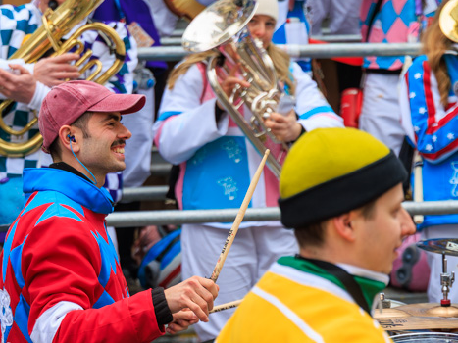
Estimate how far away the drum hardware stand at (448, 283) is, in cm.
765.2
